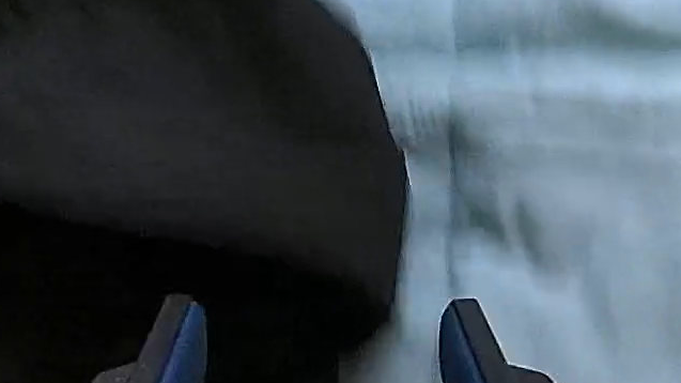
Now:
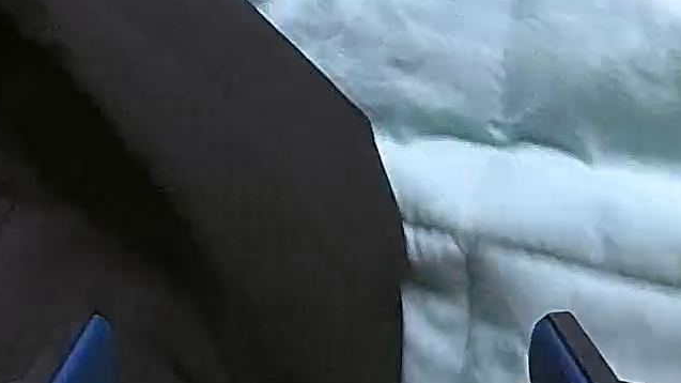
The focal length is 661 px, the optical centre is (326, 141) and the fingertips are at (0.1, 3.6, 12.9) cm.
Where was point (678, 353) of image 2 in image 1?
[593, 168]
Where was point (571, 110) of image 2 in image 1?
[500, 30]
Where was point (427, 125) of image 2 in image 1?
[405, 44]
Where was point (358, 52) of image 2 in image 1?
[351, 3]
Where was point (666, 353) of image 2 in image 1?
[586, 170]
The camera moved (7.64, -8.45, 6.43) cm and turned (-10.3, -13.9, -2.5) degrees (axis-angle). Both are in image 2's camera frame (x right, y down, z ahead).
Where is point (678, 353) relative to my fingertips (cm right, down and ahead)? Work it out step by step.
Same point in image 1: (593, 168)
Lens distortion: too large to triangulate
Depth ≈ 15.3 cm
Right of the camera ≈ 9.5 cm
Down from the camera ≈ 5.7 cm
Offset = (right, down, depth) − fingertips = (9.5, 5.7, 15.3) − (0.1, 3.6, 12.9) = (9.4, 2.1, 2.4) cm
Between the fingers? no
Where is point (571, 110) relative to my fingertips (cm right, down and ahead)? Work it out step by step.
Same point in image 1: (500, 30)
Lens distortion: small
Corrected for the turn = (500, 30) rotated by (10.3, 13.9, 2.5) degrees = (711, -104)
Parallax in y = -104 − 110 = -214 px
Pixels from centre = -104 − 141 = -245 px
Depth = (focal length × move down − pixels from centre × move ahead) ÷ parallax = (661 × (-8.45) − (-245) × 6.43) ÷ (-214) = (-5585.45 − (-1575.35)) ÷ (-214) = -4010.1 ÷ (-214) = 18.7 cm
Right of the camera ≈ 7.3 cm
Down from the camera ≈ -0.9 cm
Offset = (right, down, depth) − fingertips = (7.3, -0.9, 18.7) − (0.1, 3.6, 12.9) = (7.2, -4.5, 5.8) cm
Between the fingers? no
